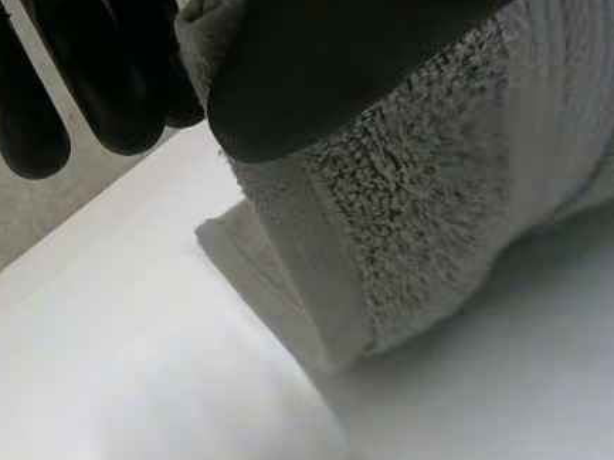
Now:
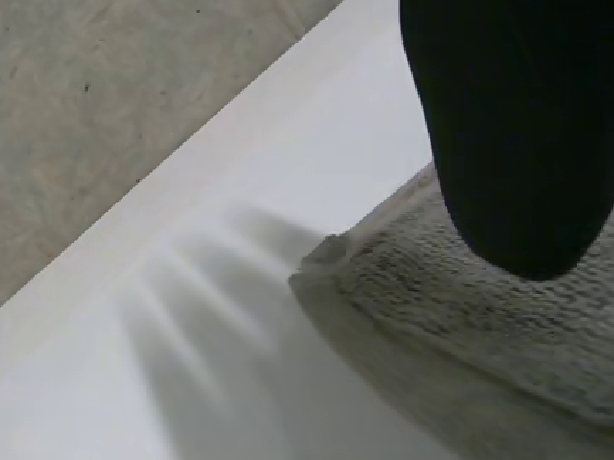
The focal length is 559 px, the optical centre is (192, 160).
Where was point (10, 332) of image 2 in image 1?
[13, 285]
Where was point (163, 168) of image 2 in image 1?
[123, 179]
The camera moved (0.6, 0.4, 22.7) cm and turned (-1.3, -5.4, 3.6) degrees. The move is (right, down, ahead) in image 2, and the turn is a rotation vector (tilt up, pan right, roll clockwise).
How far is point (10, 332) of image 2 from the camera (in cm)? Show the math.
In image 1: (13, 285)
Lens distortion: small
Corrected for the turn = (13, 285) rotated by (1.3, 5.4, -3.6) degrees = (78, 278)
Shift in x = 78 - 10 = 68 px
Pixels from centre = 78 - 192 = -114 px
Depth = (focal length × move right - pixels from centre × move ahead) / shift = (559 × 0.6 - (-114) × 22.7) / 68 = (335.4 - (-2587.8)) / 68 = 2923.2 / 68 = 43.0 cm
